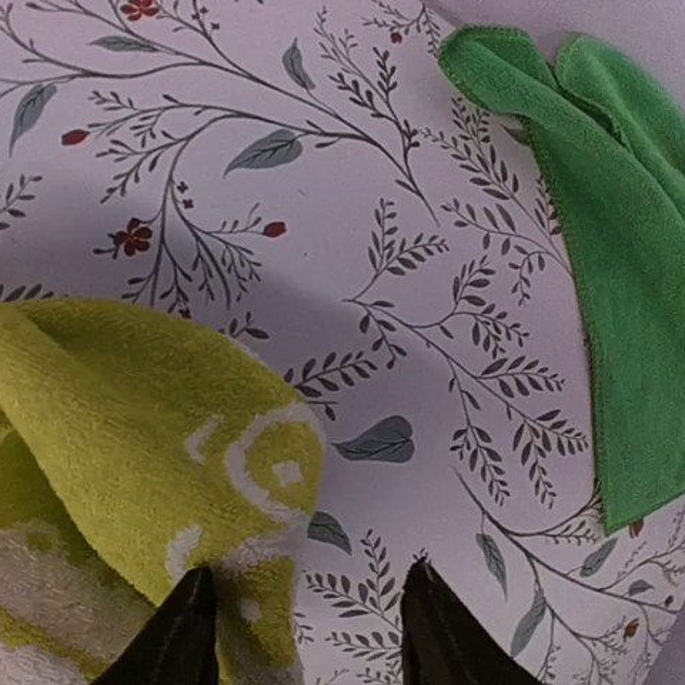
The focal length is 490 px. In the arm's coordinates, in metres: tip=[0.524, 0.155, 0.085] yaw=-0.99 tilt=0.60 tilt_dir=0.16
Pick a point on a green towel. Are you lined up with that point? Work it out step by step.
Green towel: pixel (657, 214)
Where the gripper would land, going straight down: (308, 587)
Error right in the image ≈ 0.194 m
Error up in the image ≈ 0.118 m
Image right, in the arm's axes = (cos(yaw), sin(yaw)) = (cos(-0.99), sin(-0.99)) = (0.549, -0.836)
Image up, in the arm's axes = (-sin(yaw), cos(yaw)) = (0.836, 0.549)
Move = error right × image right + error up × image up = 0.194 × (0.549, -0.836) + 0.118 × (0.836, 0.549) = (0.205, -0.097) m
New position = tip + move = (0.524, 0.155) + (0.205, -0.097) = (0.729, 0.058) m
Length of the move = √(0.205² + (-0.097)²) = 0.227 m
Lined up (within 0.02 m)? 0.227 ≥ 0.02, so no
